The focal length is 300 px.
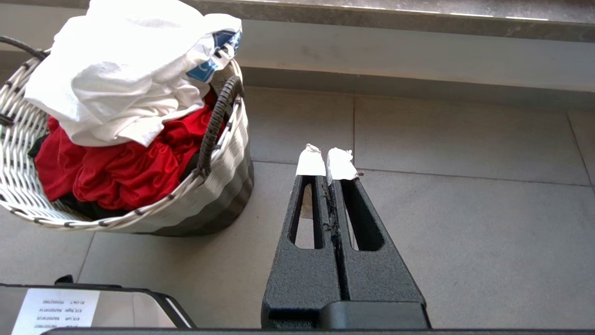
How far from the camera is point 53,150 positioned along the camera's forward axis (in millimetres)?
432

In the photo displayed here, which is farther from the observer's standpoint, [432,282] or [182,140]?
[432,282]

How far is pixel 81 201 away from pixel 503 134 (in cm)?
95.3

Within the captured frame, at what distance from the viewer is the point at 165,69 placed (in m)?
0.358

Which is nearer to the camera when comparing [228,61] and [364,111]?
[228,61]

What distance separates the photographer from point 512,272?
2.230 ft

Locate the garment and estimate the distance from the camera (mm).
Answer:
(125, 74), 322 mm

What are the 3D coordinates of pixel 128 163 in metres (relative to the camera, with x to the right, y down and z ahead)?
(-0.206, -0.006, 0.369)

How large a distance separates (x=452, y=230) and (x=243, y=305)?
51.2cm

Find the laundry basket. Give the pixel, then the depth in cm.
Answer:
(223, 185), 50.2 cm

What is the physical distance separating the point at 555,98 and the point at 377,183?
1.818ft

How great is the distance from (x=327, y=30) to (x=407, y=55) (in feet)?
0.696

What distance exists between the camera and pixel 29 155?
1.548 ft

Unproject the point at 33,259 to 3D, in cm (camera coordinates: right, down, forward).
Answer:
(-60.1, 20.7, 69.3)

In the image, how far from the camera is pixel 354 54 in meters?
0.766

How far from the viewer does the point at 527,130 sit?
0.816 metres

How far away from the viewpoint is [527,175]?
2.527ft

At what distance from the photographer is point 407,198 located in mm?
745
